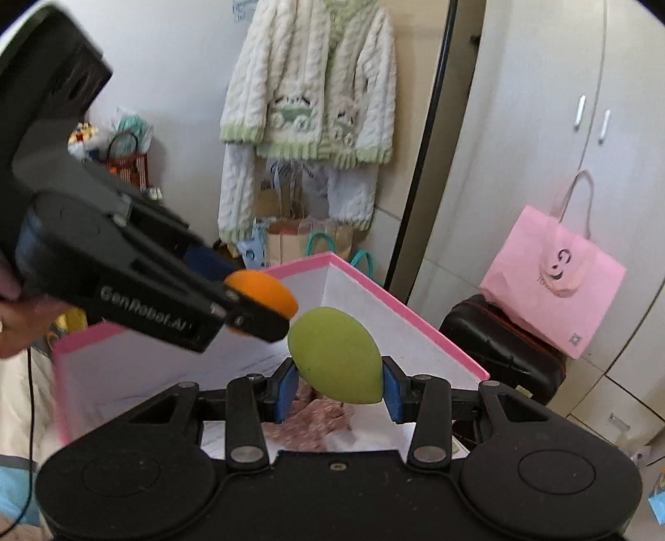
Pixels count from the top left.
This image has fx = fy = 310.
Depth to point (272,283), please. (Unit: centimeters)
~18.2 cm
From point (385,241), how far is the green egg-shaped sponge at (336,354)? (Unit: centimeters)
~111.1 cm
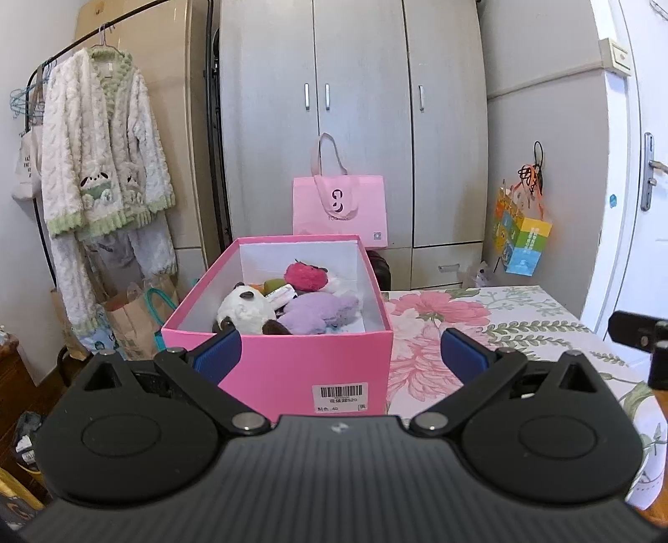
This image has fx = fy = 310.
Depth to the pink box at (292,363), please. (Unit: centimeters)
~24.5 cm
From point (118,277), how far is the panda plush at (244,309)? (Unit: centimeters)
~129.9 cm
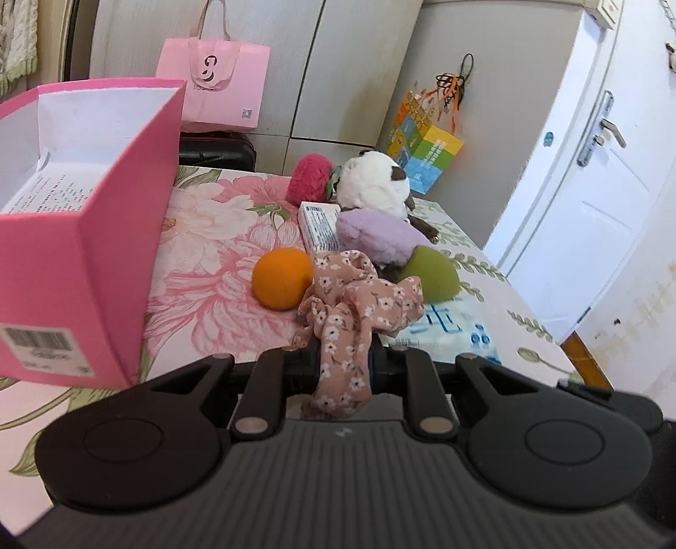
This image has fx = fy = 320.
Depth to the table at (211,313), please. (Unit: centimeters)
~19.2 cm
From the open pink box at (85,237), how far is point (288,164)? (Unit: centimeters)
~106.5 cm
